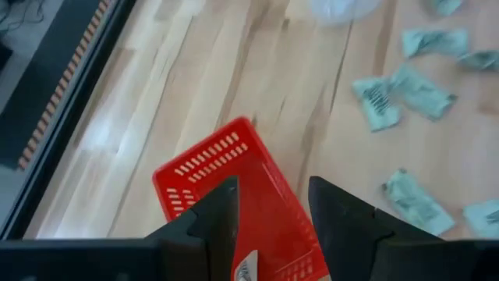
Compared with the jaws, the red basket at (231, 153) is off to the left.
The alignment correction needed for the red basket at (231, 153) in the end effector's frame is 1.3 in left and 2.0 in down.
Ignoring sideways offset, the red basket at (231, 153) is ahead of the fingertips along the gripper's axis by 6.3 in.
